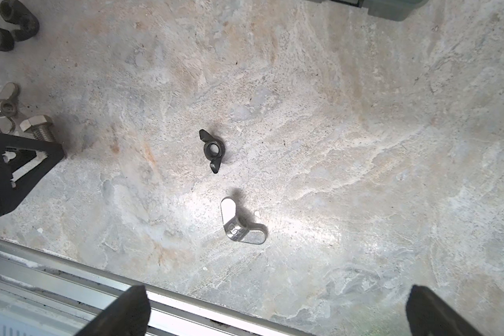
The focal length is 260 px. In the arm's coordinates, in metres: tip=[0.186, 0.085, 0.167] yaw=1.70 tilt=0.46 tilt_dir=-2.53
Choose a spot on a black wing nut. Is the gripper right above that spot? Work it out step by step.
Black wing nut: pixel (212, 151)
Where the gripper would land: (310, 195)
Error right in the picture: about -0.098 m
Error up in the picture: about 0.038 m
Picture right, in the arm's axes = (cos(yaw), sin(yaw)) = (cos(1.70), sin(1.70)) = (-0.129, 0.992)
Picture up, in the arm's axes = (-sin(yaw), cos(yaw)) = (-0.992, -0.129)
Move = error right * picture right + error up * picture up = -0.098 * (-0.129, 0.992) + 0.038 * (-0.992, -0.129) = (-0.025, -0.102) m
Target = tip + move = (0.186, 0.085) + (-0.025, -0.102) = (0.161, -0.017) m
Distance to move = sqrt((-0.025)^2 + (-0.102)^2) = 0.105 m
Lined up (within 0.02 m)? 0.105 >= 0.02, so no
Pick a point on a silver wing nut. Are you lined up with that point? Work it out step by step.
Silver wing nut: pixel (240, 222)
Where the gripper would land: (310, 195)
Error right in the picture: about -0.066 m
Error up in the picture: about -0.025 m
Picture right, in the arm's axes = (cos(yaw), sin(yaw)) = (cos(1.70), sin(1.70)) = (-0.129, 0.992)
Picture up, in the arm's axes = (-sin(yaw), cos(yaw)) = (-0.992, -0.129)
Move = error right * picture right + error up * picture up = -0.066 * (-0.129, 0.992) + (-0.025) * (-0.992, -0.129) = (0.033, -0.062) m
Target = tip + move = (0.186, 0.085) + (0.033, -0.062) = (0.219, 0.023) m
Distance to move = sqrt(0.033^2 + (-0.062)^2) = 0.070 m
Lined up (within 0.02 m)? 0.070 >= 0.02, so no
